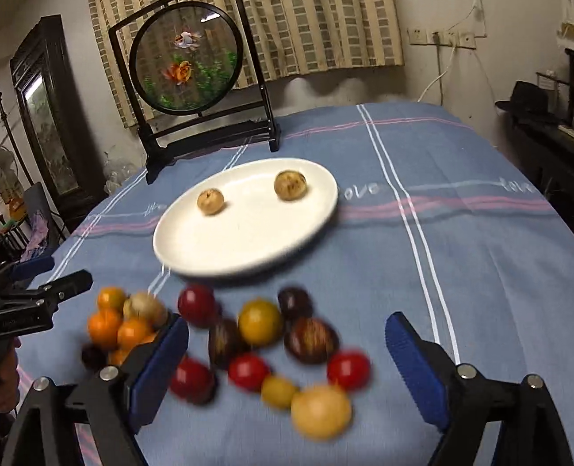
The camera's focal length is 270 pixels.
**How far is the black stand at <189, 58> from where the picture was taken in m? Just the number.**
0.518

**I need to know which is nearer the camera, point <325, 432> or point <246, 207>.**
point <325, 432>

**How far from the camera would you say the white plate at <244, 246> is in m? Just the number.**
0.327

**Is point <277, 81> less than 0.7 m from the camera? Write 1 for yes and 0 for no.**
0

